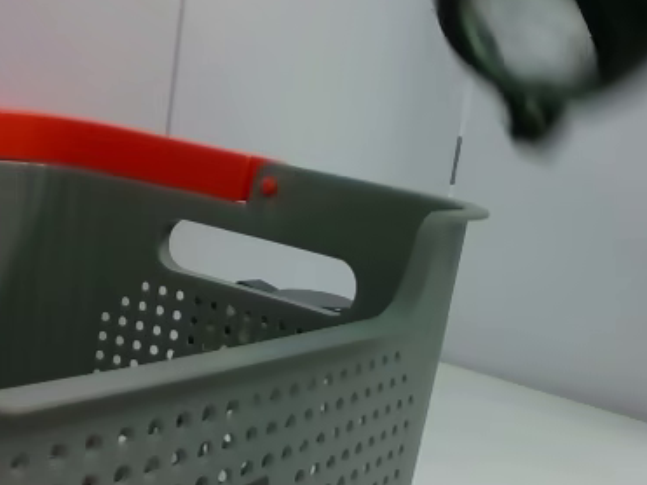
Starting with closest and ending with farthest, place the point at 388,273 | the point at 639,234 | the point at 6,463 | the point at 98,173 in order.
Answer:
the point at 6,463
the point at 388,273
the point at 98,173
the point at 639,234

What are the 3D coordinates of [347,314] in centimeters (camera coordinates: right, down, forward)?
(1.1, 3.2, 47.2)

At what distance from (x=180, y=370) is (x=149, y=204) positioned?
278mm

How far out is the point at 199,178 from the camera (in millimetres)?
521

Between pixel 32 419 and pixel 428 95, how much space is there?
2.294 ft

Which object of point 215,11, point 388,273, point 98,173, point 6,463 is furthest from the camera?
point 215,11

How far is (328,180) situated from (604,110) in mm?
482

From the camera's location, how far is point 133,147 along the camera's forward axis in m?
0.536

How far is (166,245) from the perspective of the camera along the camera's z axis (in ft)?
1.742

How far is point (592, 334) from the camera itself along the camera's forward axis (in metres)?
0.911

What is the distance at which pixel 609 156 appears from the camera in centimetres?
89.4

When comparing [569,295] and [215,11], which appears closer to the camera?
[215,11]

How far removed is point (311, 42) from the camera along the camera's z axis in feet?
2.425

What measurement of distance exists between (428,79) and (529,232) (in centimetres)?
16.4

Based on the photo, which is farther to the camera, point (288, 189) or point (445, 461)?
point (445, 461)

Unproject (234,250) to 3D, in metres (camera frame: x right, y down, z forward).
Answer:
(-0.062, 0.006, 0.743)

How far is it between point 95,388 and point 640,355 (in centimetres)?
73.0

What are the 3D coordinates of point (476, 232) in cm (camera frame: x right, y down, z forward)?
(13.8, -0.9, 95.2)

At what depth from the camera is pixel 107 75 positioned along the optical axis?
1.928 ft

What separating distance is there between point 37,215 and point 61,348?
0.221 ft

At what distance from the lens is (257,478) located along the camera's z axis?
312mm

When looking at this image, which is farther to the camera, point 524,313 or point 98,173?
point 524,313

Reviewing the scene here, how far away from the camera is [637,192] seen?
885 mm
